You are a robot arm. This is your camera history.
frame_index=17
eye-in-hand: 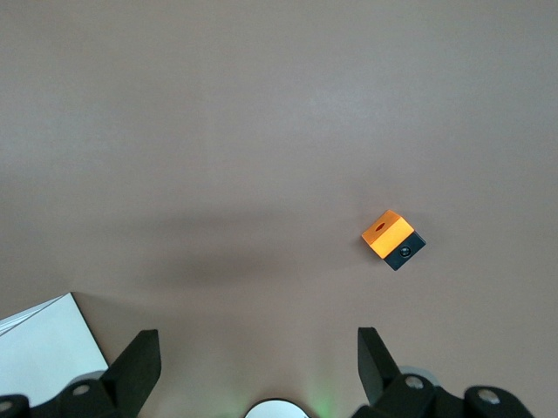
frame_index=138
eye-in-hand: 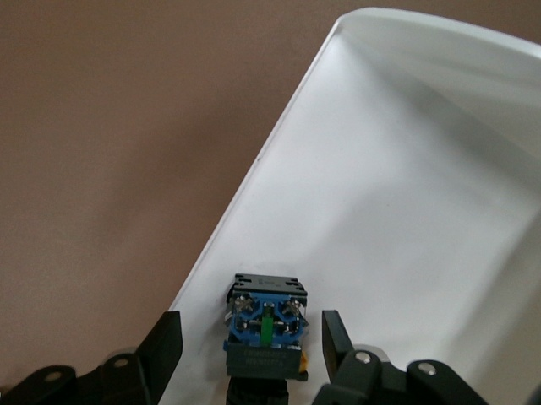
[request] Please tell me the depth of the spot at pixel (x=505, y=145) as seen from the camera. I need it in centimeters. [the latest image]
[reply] 17.2 cm
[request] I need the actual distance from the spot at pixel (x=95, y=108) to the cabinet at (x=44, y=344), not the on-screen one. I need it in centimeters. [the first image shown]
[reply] 42.0 cm
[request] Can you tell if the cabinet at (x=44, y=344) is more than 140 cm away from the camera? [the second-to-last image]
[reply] Nope
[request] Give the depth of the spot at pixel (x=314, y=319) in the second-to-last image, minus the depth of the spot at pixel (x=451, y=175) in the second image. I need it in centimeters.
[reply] 48.8 cm
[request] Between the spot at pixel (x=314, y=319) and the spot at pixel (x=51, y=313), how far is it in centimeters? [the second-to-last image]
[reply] 48.5 cm
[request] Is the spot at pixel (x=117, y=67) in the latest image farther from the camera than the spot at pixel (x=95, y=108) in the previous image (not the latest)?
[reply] Nope
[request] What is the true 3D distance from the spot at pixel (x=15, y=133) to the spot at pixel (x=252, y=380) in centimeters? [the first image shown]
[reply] 66.1 cm
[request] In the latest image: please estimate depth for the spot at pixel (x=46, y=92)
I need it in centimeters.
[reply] 35.3 cm
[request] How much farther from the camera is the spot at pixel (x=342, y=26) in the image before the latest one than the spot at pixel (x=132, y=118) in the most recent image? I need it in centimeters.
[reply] 20.8 cm
